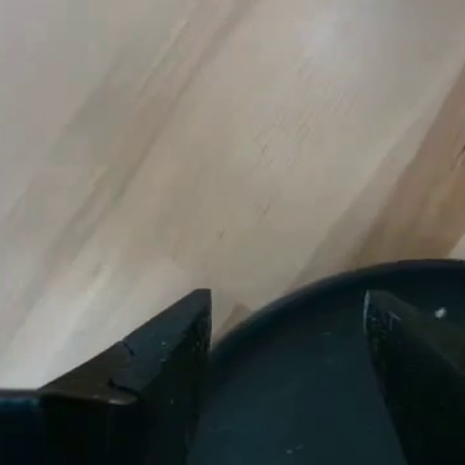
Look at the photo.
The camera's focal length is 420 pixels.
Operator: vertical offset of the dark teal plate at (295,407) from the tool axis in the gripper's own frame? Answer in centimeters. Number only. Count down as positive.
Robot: 5.2
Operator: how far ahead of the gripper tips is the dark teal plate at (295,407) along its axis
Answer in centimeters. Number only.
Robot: 2.1
